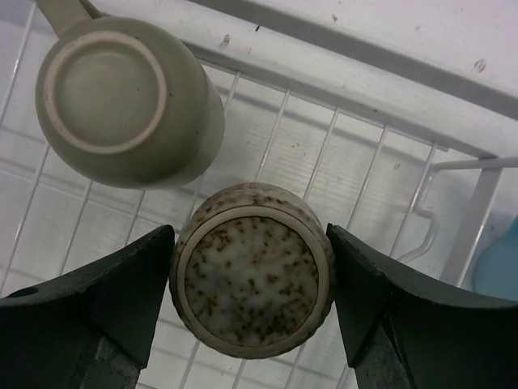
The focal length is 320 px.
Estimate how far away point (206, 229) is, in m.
0.110
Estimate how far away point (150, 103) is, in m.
0.101
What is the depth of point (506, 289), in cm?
19.7
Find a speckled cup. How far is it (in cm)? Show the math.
Position in the image: (252, 283)
Edge pixels: (252, 183), (252, 358)
Size in the image = 358 − 183 = 175 px
Actual size ≈ 6.4 cm
Depth = focal length × actual size ÷ size in the image = 320 × 6.4 ÷ 175 = 11.7 cm
